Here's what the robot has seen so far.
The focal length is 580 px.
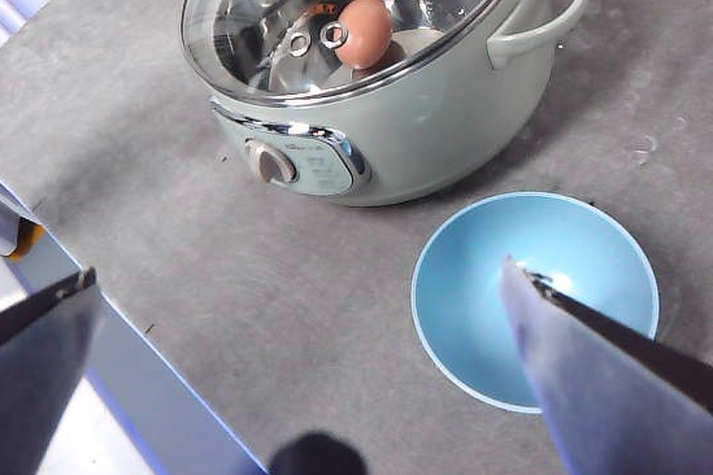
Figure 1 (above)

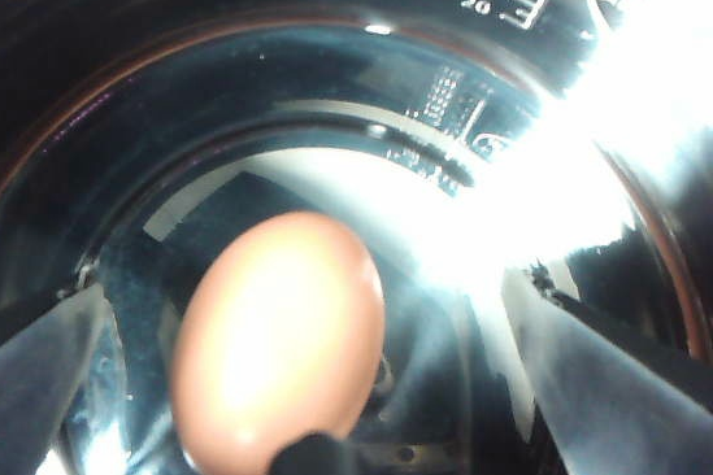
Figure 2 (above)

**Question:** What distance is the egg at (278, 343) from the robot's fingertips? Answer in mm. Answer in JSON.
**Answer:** {"result_mm": 29}

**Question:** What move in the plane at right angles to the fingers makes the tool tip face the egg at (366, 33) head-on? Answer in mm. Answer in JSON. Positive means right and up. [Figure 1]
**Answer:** {"right_mm": 42, "up_mm": 13}

